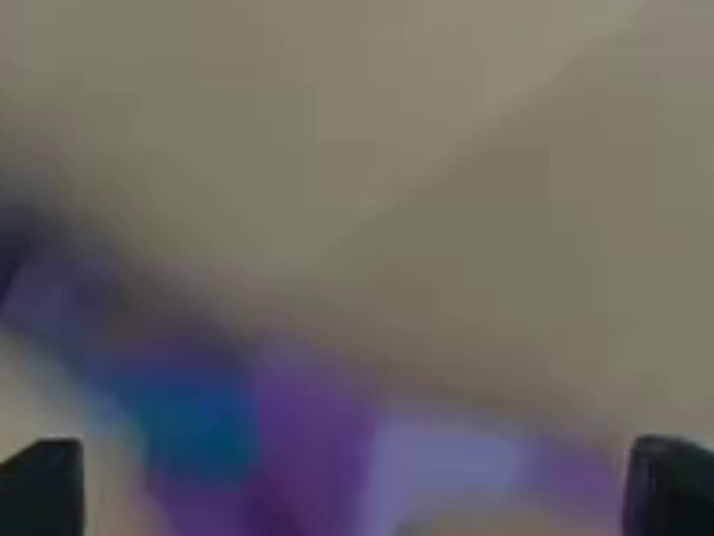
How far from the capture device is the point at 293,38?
0.121 m

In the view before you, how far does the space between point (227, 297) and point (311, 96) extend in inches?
0.90

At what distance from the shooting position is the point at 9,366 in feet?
0.406

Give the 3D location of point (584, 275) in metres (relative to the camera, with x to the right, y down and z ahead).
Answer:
(0.025, 0.001, 0.134)

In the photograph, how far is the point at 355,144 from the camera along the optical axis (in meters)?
0.125

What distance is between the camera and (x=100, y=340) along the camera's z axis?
124 mm

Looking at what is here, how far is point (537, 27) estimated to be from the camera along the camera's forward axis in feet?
0.414

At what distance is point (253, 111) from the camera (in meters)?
0.122

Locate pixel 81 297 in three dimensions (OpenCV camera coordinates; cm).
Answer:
(-2.9, 0.3, 12.3)

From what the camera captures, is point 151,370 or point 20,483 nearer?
point 20,483

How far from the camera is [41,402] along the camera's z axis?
12.6 cm

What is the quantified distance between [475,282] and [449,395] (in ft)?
0.044

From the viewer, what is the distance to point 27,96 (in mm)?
116

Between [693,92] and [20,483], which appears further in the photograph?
[693,92]

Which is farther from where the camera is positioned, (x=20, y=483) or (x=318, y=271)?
(x=318, y=271)

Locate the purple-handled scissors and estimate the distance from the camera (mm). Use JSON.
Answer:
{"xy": [132, 362], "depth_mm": 126}

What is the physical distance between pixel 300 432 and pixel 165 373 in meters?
0.017
